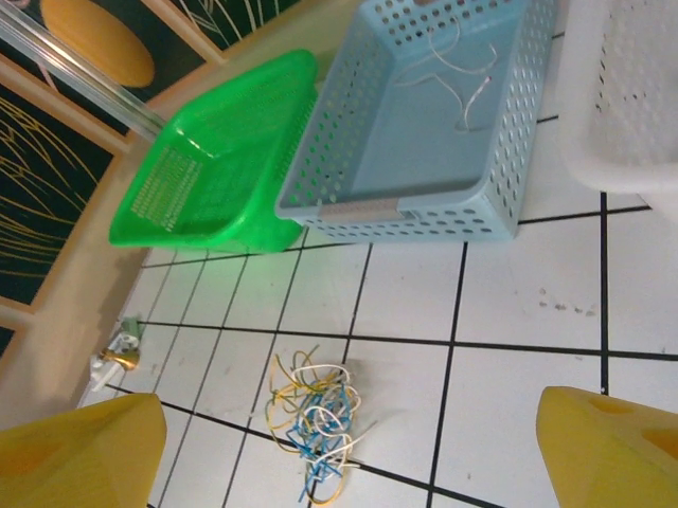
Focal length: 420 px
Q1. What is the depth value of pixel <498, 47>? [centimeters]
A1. approximately 42.4 cm

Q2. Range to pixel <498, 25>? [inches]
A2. approximately 17.3 in

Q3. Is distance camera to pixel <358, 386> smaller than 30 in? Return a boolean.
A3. true

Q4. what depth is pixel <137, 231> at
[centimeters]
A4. approximately 65.1 cm

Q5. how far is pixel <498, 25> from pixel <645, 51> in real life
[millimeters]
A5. approximately 197 mm

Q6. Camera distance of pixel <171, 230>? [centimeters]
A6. approximately 69.7 cm

